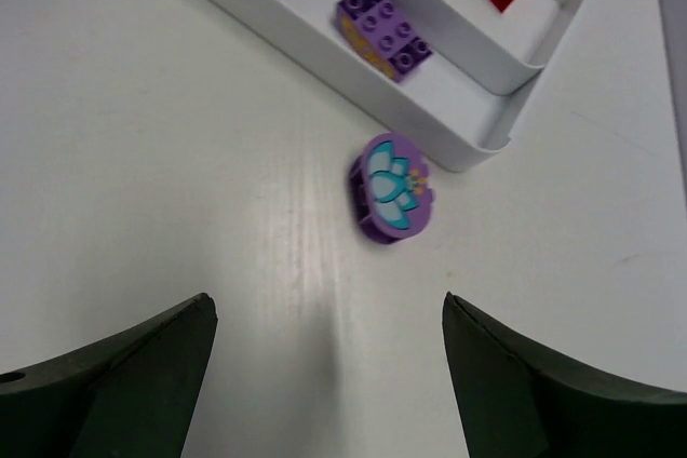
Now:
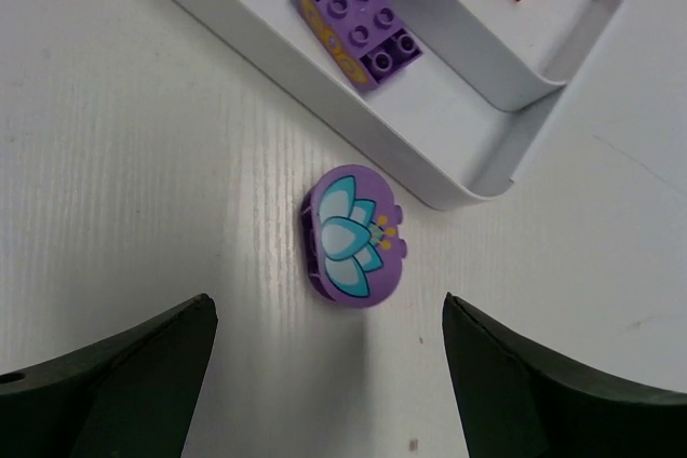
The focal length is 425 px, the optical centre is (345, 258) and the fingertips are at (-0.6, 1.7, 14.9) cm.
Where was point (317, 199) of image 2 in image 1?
[365, 159]
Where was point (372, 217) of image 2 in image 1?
[407, 170]
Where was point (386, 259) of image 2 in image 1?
[419, 201]
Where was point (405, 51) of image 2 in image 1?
[421, 51]
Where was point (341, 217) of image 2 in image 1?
[384, 171]
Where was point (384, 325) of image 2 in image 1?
[418, 264]
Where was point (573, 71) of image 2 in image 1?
[548, 57]
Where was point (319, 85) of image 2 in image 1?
[361, 78]
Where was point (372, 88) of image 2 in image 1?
[398, 79]
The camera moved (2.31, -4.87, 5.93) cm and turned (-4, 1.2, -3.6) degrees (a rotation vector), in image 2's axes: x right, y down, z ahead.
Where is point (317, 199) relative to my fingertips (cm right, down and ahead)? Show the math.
Match in image 1: (365, 159)
Lens distortion: small
Without the rotation = (365, 159) rotated by (4, -1.2, 3.6) degrees = (364, 128)
Disparity in y = 128 - 199 = -71 px
Pixels from centre = 128 - 258 = -130 px
Depth = (focal length × move down - pixels from centre × move ahead) / disparity = (425 × (-4.87) - (-130) × 5.93) / (-71) = (-2069.75 - (-770.9)) / (-71) = -1298.85 / (-71) = 18.3 cm
Right of the camera = (x - centre x) × depth / focal length = (317 - 345) × 18.3 / 425 = -1.2 cm
Down from the camera = (y - centre y) × depth / focal length = (199 - 258) × 18.3 / 425 = -2.5 cm
Offset = (right, down, depth) - fingertips = (-1.2, -2.5, 18.3) - (-0.6, 1.7, 14.9) = (-0.6, -4.2, 3.4) cm
If I closed now, would that point be between the fingertips? no
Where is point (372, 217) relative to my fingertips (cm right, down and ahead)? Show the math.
Match in image 1: (407, 170)
Lens distortion: small
Without the rotation = (407, 170) rotated by (4, -1.2, 3.6) degrees = (405, 143)
Disparity in y = 143 - 217 = -74 px
Pixels from centre = 143 - 258 = -115 px
Depth = (focal length × move down - pixels from centre × move ahead) / disparity = (425 × (-4.87) - (-115) × 5.93) / (-74) = (-2069.75 - (-681.95)) / (-74) = -1387.8 / (-74) = 18.8 cm
Right of the camera = (x - centre x) × depth / focal length = (372 - 345) × 18.8 / 425 = 1.2 cm
Down from the camera = (y - centre y) × depth / focal length = (217 - 258) × 18.8 / 425 = -1.8 cm
Offset = (right, down, depth) - fingertips = (1.2, -1.8, 18.8) - (-0.6, 1.7, 14.9) = (1.8, -3.5, 3.9) cm
If I closed now, would that point be between the fingertips? no
